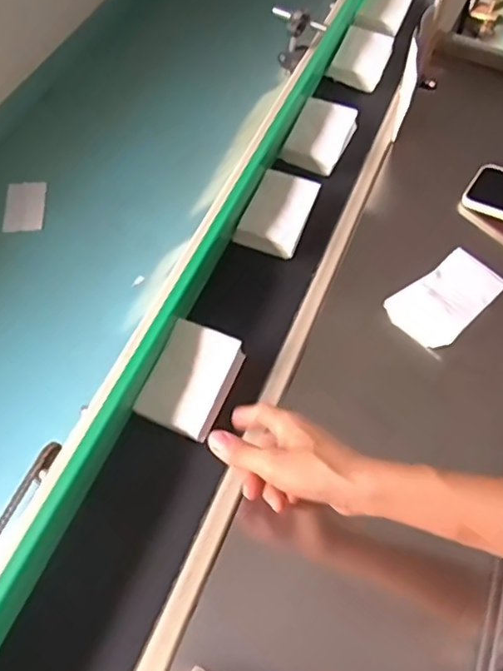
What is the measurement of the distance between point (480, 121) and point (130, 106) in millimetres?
1659

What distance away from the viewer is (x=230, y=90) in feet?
7.017

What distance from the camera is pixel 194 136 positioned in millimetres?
2153

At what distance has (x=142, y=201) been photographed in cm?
212.0

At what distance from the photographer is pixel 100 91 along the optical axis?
2.283m

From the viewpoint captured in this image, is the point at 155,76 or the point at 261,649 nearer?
the point at 261,649

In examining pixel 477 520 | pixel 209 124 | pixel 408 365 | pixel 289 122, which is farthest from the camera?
pixel 209 124

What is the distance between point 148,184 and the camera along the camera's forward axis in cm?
217.1

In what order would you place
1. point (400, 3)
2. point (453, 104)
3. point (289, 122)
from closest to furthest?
point (289, 122), point (453, 104), point (400, 3)

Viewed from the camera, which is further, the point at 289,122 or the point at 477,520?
the point at 289,122

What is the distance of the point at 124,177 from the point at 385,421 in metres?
1.761

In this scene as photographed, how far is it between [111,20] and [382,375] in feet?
7.142

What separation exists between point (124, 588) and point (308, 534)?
0.221 m

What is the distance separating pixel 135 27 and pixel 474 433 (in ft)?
6.954

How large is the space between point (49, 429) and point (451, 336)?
1970 millimetres

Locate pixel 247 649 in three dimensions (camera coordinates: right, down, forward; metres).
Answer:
(-0.007, 0.543, 1.039)

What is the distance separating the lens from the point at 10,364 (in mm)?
2197

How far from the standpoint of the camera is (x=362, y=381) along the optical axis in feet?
2.143

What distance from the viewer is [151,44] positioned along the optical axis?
220.3 centimetres

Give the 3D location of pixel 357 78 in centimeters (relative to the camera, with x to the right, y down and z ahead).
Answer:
(15.1, -36.7, 86.1)

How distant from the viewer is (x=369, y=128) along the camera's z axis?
88.5 cm

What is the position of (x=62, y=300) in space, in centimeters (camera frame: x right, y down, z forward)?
(-69.1, -12.6, 219.8)

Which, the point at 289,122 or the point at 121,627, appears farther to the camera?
the point at 289,122
